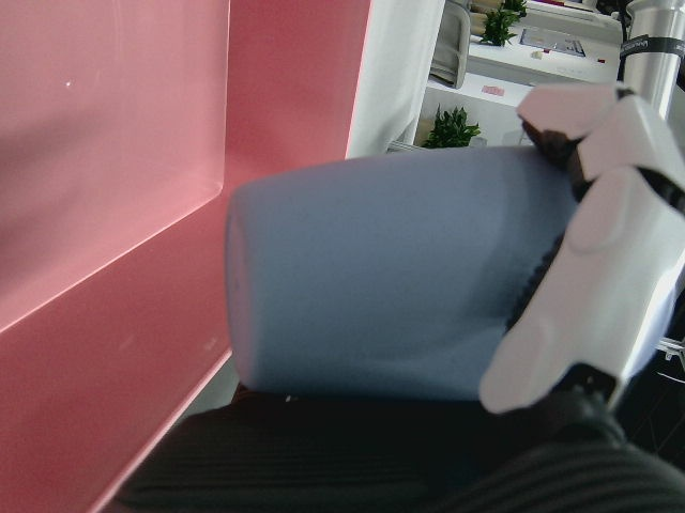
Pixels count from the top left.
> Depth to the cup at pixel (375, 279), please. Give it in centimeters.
9.5 centimeters
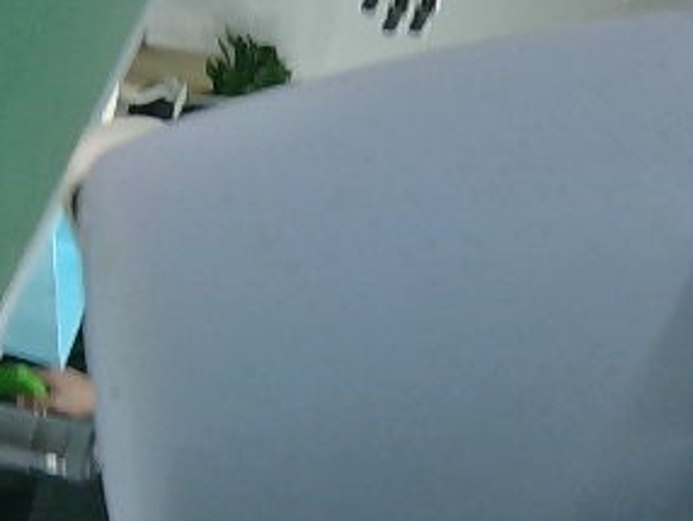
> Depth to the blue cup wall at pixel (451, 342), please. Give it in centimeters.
9.6 centimeters
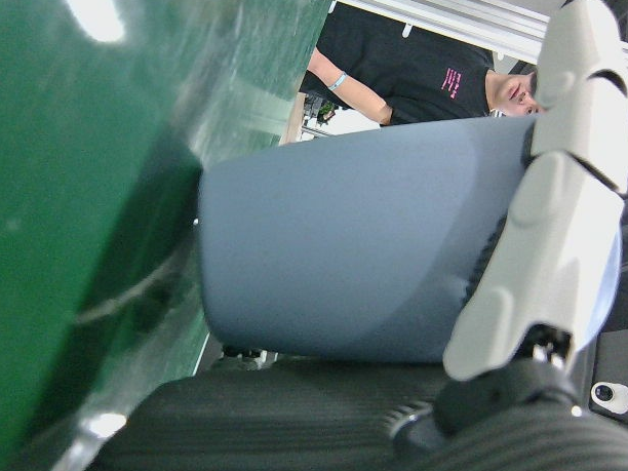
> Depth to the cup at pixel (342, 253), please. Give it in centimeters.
10.2 centimeters
